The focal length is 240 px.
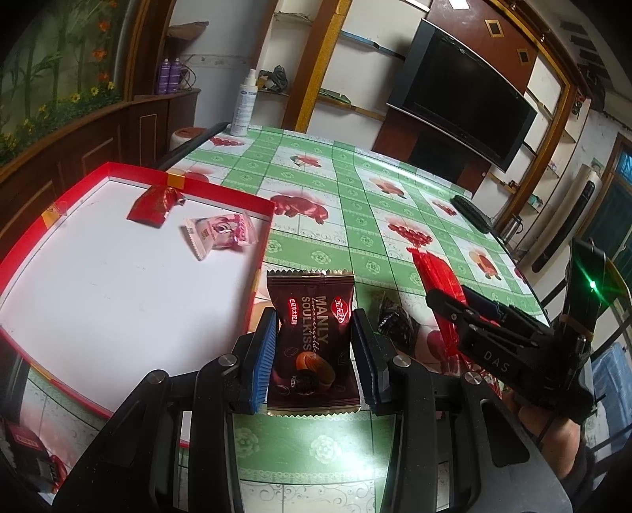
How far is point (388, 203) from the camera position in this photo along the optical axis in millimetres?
470

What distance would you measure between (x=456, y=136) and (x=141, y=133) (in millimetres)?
1993

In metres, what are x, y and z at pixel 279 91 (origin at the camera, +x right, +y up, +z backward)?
(-0.201, 0.994, -1.196)

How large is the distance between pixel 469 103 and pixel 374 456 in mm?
1910

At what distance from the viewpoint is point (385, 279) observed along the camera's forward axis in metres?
0.29

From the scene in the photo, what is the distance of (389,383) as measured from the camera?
0.235 ft

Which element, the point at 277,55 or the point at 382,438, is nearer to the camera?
the point at 382,438

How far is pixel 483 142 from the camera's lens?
1359mm

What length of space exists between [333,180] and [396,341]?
34.3cm

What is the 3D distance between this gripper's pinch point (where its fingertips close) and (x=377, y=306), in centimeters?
14.2

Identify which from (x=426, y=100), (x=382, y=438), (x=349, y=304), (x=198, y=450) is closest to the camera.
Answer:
(x=198, y=450)

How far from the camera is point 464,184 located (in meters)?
1.74

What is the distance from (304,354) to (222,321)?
0.345ft

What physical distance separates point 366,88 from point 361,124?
0.27 metres

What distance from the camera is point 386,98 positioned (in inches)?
52.34

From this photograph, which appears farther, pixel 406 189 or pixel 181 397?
pixel 406 189

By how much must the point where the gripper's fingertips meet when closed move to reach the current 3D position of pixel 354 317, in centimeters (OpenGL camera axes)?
(2.0, 0.7, 1.8)

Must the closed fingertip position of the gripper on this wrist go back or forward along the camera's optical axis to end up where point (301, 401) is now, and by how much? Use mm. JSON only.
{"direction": "back", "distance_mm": 35}

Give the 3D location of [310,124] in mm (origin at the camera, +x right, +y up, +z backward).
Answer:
(-19, 884, -1441)

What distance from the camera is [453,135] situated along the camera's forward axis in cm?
135.8

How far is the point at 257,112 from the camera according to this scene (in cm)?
132.7

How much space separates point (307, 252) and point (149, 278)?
176mm

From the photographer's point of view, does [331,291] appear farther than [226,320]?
No

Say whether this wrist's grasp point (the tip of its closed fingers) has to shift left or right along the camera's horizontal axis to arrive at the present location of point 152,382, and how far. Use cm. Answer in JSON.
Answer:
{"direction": "left", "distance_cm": 5.4}

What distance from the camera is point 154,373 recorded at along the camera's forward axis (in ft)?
0.21

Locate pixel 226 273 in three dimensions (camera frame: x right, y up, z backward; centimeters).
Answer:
(-8.2, -1.5, -21.9)

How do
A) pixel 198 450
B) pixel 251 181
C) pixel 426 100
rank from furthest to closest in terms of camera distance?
pixel 426 100
pixel 251 181
pixel 198 450
